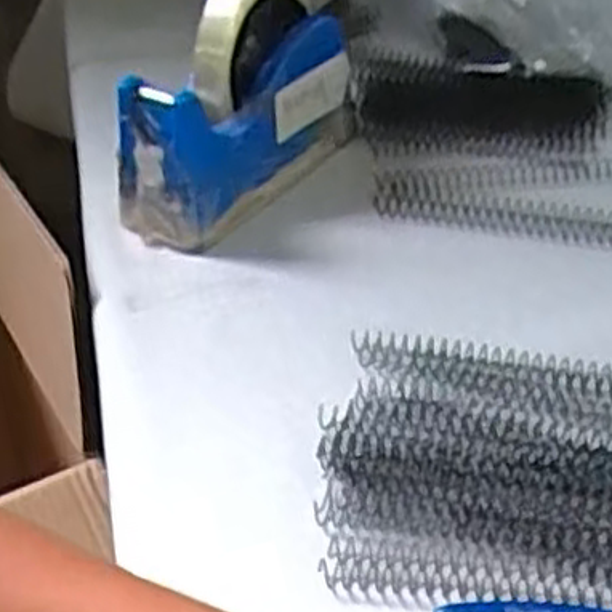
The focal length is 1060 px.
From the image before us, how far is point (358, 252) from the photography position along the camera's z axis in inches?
23.71

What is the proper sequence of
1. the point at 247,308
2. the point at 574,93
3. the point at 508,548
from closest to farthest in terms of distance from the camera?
the point at 508,548
the point at 247,308
the point at 574,93

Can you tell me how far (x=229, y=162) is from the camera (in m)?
0.59

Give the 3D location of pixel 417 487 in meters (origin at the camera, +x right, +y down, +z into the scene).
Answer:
(0.048, 0.079, 0.454)

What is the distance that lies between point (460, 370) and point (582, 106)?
0.25 metres

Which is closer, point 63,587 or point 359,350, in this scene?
point 63,587

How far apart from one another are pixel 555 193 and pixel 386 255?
0.11 m

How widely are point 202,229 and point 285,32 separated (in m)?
0.13

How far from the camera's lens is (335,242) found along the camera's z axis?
0.61m

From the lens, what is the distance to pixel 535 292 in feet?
1.89

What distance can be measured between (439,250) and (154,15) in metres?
0.34

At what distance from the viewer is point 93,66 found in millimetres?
788

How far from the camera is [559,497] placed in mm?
449

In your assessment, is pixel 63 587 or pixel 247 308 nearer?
pixel 63 587

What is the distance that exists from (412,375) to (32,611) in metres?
0.26

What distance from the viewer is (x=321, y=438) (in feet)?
1.56

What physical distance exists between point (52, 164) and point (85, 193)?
416mm

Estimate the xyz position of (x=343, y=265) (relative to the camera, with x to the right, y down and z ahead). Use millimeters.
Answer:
(20, -22, 593)

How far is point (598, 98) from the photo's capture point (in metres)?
0.68

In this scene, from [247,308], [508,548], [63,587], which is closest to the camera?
[63,587]

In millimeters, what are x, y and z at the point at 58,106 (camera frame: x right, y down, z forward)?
(-243, -193, 1060)

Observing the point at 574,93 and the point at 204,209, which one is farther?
the point at 574,93

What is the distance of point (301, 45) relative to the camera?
0.63m
